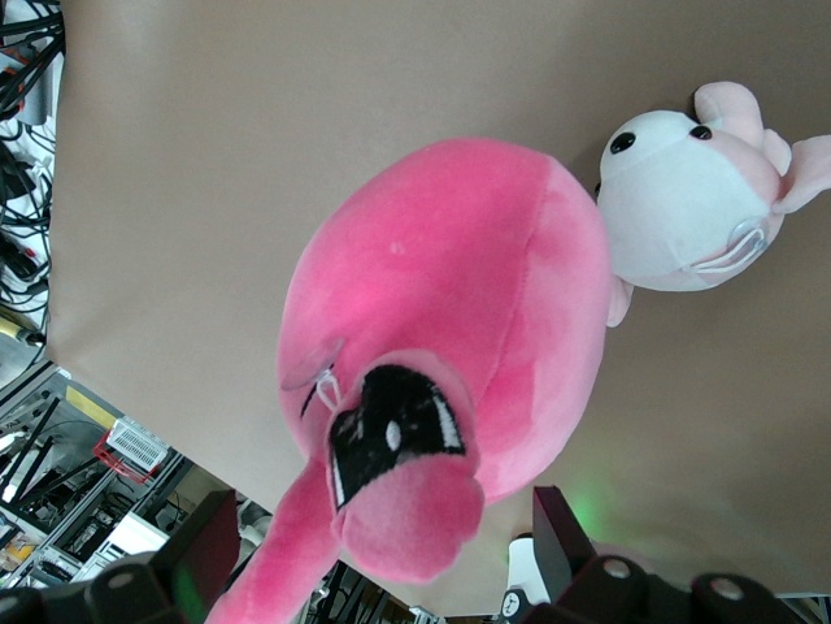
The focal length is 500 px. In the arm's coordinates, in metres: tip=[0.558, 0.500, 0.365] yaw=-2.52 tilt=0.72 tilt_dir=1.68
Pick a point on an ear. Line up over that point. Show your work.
Ear: at (725, 104)
Going straight down, the gripper lands at: (571, 111)
Error right in the picture ≈ 0.105 m
Error up in the picture ≈ 0.030 m
Picture right, in the arm's axes = (cos(yaw), sin(yaw)) = (cos(-2.52), sin(-2.52)) = (-0.813, -0.582)
Picture up, in the arm's axes = (-sin(yaw), cos(yaw)) = (0.582, -0.813)
Move = error right * picture right + error up * picture up = 0.105 * (-0.813, -0.582) + 0.030 * (0.582, -0.813) = (-0.068, -0.085) m
Target = tip + move = (0.558, 0.500) + (-0.068, -0.085) = (0.490, 0.415) m
Distance to move = sqrt((-0.068)^2 + (-0.085)^2) = 0.109 m
Lined up before moving (within 0.02 m)? 0.109 >= 0.02, so no
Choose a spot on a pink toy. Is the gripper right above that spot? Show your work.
Pink toy: at (446, 315)
Going straight down, the gripper lands at: (571, 111)
Error right in the picture ≈ 0.006 m, after correcting for the viewing angle (in raw pixels, the point is left of the landing spot)
Error up in the picture ≈ 0.050 m, after correcting for the viewing angle (in raw pixels, the point is below the landing spot)
Picture right, in the arm's axes = (cos(yaw), sin(yaw)) = (cos(-2.52), sin(-2.52)) = (-0.813, -0.582)
Picture up, in the arm's axes = (-sin(yaw), cos(yaw)) = (0.582, -0.813)
Move = error right * picture right + error up * picture up = 0.006 * (-0.813, -0.582) + 0.050 * (0.582, -0.813) = (0.024, -0.044) m
Target = tip + move = (0.558, 0.500) + (0.024, -0.044) = (0.582, 0.456) m
Distance to move = sqrt(0.024^2 + (-0.044)^2) = 0.050 m
Lined up (within 0.02 m)? 0.050 >= 0.02, so no
